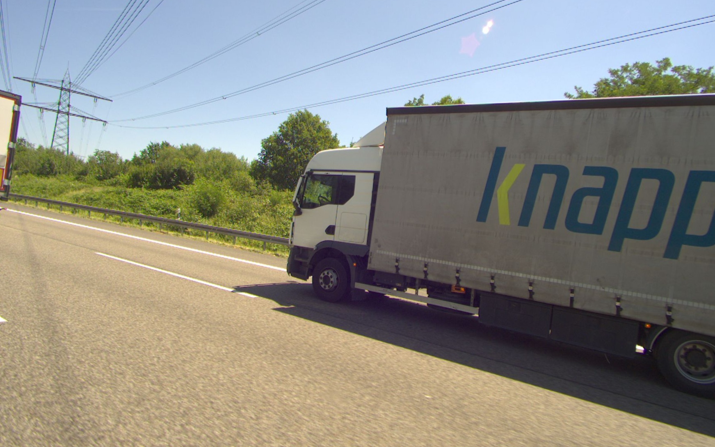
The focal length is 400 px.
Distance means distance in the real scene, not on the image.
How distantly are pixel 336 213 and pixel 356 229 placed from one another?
1.80ft

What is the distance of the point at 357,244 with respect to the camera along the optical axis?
26.0 ft

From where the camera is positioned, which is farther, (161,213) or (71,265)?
(161,213)

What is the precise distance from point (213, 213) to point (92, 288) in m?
20.0

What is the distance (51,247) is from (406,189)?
10.0 m

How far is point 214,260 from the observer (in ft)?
41.8

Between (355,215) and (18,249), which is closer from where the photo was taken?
(355,215)

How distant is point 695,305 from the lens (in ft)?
16.3

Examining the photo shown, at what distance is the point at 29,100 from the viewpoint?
13.4 meters

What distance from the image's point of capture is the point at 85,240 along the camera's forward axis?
13.7 meters

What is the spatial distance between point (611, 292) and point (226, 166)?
232 ft

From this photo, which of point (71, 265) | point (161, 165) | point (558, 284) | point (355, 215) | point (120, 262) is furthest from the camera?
point (161, 165)

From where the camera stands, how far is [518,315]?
6.23 metres

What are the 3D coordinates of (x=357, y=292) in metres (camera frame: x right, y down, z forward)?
(0.00, 1.27, 7.71)

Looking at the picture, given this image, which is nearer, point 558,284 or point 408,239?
point 558,284

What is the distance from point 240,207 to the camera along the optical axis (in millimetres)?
24887

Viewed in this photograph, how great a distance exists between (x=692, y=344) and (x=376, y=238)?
4917 mm

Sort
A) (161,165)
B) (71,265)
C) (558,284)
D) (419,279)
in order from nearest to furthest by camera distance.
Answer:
(558,284), (419,279), (71,265), (161,165)

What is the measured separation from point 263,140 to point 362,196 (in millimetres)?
54394

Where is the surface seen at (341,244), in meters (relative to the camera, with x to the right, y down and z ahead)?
(-0.32, 0.40, 8.13)

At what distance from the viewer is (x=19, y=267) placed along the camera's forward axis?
7.86 meters

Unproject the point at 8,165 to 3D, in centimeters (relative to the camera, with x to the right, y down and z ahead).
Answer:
(-961, -155, 1143)

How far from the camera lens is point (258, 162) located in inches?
2342
